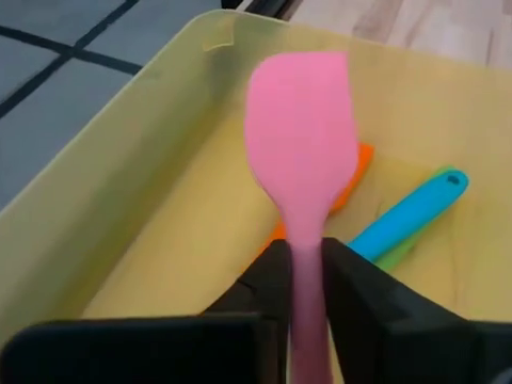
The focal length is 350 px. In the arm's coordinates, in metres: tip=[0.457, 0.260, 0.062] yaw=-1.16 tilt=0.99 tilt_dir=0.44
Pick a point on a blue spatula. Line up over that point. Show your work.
Blue spatula: pixel (405, 214)
Where the gripper would land: (311, 256)
Offset right in the picture ≈ 0.047 m
Offset up in the picture ≈ 0.038 m
Picture right, in the arm's axes = (cos(yaw), sin(yaw)) = (cos(-1.16), sin(-1.16)) = (0.399, -0.917)
Picture up, in the arm's axes = (-sin(yaw), cos(yaw)) = (0.917, 0.399)
Move = offset right × picture right + offset up × picture up = 0.047 × (0.399, -0.917) + 0.038 × (0.917, 0.399) = (0.054, -0.028) m
Goal = tip + move = (0.457, 0.260) + (0.054, -0.028) = (0.511, 0.232) m
Distance to move = √(0.054² + (-0.028)²) = 0.061 m
Already lined up (within 0.02 m)? 0.061 ≥ 0.02, so no
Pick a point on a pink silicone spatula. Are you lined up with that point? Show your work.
Pink silicone spatula: pixel (299, 150)
Where the gripper would land: (311, 256)
Offset right in the picture ≈ -0.003 m
Offset up in the picture ≈ 0.018 m
Picture right, in the arm's axes = (cos(yaw), sin(yaw)) = (cos(-1.16), sin(-1.16)) = (0.399, -0.917)
Picture up, in the arm's axes = (-sin(yaw), cos(yaw)) = (0.917, 0.399)
Move = offset right × picture right + offset up × picture up = -0.003 × (0.399, -0.917) + 0.018 × (0.917, 0.399) = (0.015, 0.010) m
Goal = tip + move = (0.457, 0.260) + (0.015, 0.010) = (0.472, 0.270) m
Distance to move = √(0.015² + 0.010²) = 0.018 m
Lined up (within 0.02 m)? 0.018 < 0.02, so yes
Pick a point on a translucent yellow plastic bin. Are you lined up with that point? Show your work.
Translucent yellow plastic bin: pixel (97, 225)
Where the gripper would land: (311, 256)
Offset right in the picture ≈ -0.098 m
Offset up in the picture ≈ 0.035 m
Picture right, in the arm's axes = (cos(yaw), sin(yaw)) = (cos(-1.16), sin(-1.16)) = (0.399, -0.917)
Picture up, in the arm's axes = (-sin(yaw), cos(yaw)) = (0.917, 0.399)
Move = offset right × picture right + offset up × picture up = -0.098 × (0.399, -0.917) + 0.035 × (0.917, 0.399) = (-0.007, 0.104) m
Goal = tip + move = (0.457, 0.260) + (-0.007, 0.104) = (0.450, 0.364) m
Distance to move = √((-0.007)² + 0.104²) = 0.104 m
Lined up (within 0.02 m)? 0.104 ≥ 0.02, so no
